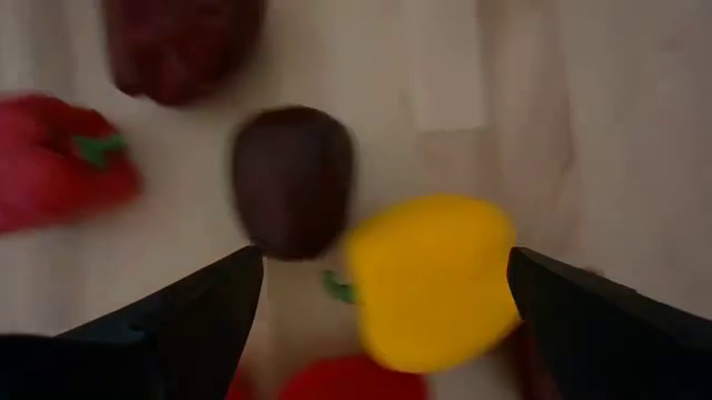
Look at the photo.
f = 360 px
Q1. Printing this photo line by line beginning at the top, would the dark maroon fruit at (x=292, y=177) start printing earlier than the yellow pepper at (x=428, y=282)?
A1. Yes

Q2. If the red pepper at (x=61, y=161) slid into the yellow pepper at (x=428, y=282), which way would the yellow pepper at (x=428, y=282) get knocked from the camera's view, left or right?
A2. Right

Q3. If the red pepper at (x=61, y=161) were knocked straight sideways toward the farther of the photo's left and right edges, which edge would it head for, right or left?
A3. Right

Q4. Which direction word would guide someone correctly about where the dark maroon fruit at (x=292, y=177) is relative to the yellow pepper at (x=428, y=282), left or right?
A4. Left

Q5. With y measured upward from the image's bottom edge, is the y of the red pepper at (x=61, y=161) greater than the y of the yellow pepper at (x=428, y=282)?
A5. Yes

